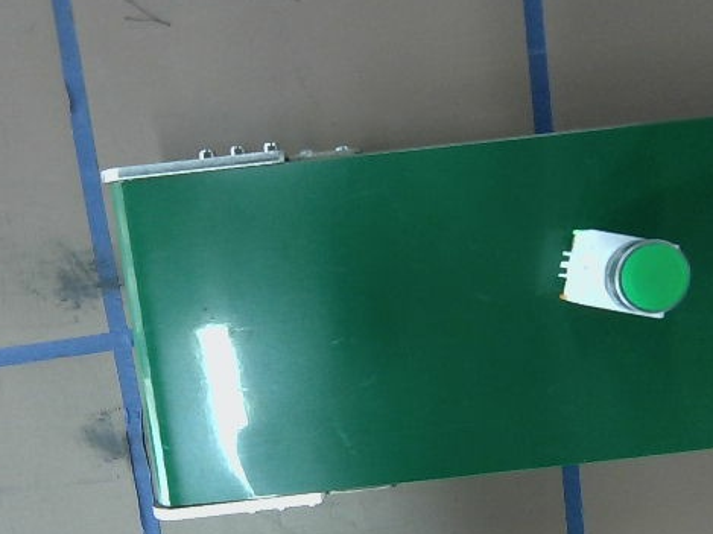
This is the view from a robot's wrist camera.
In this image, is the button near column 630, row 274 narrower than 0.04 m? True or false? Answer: true
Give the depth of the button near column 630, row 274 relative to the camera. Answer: approximately 26.8 cm
